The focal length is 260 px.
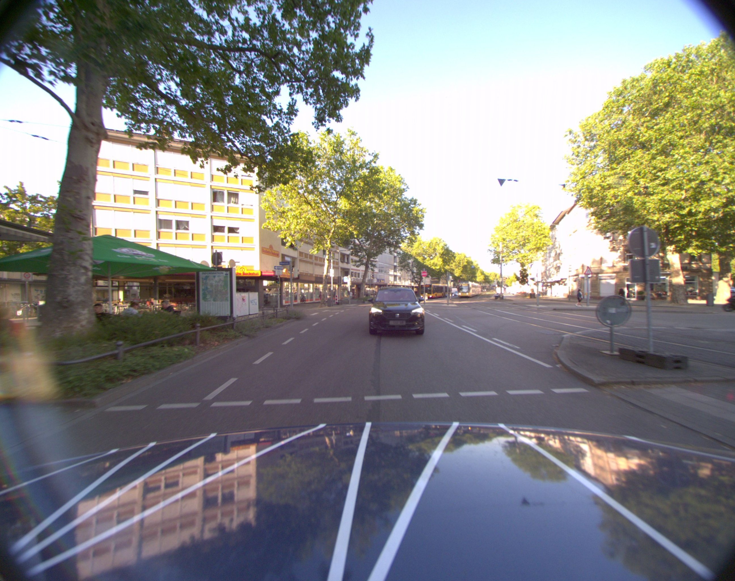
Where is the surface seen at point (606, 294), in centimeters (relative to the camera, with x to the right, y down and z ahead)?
(3303, 13, 3581)

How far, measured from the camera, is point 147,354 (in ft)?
17.6

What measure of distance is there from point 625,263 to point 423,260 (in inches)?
1593

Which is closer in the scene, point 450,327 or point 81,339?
point 81,339

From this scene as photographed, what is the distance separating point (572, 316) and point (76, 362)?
20.7 metres

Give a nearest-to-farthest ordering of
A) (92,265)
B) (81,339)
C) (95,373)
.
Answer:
(95,373)
(81,339)
(92,265)

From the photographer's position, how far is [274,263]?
92.7 feet

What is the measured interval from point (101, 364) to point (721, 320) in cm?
2302

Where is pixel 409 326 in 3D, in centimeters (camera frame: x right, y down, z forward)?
(134, 108, 848)

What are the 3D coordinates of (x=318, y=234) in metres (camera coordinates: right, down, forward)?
(-4.92, -5.75, 25.12)

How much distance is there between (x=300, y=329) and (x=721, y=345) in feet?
44.2

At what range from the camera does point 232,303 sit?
32.4ft

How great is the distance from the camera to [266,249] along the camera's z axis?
2663 centimetres

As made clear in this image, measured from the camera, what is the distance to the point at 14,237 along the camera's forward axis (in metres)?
8.26

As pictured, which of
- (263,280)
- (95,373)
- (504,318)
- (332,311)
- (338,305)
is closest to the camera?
(95,373)

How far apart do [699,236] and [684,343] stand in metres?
26.6

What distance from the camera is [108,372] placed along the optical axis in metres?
4.22

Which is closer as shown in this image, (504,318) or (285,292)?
(504,318)

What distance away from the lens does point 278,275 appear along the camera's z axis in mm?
22391

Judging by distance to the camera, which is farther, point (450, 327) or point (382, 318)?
point (450, 327)

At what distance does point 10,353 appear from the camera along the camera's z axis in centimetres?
397

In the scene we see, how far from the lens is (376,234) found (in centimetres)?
3850

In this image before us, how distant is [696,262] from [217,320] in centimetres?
5249
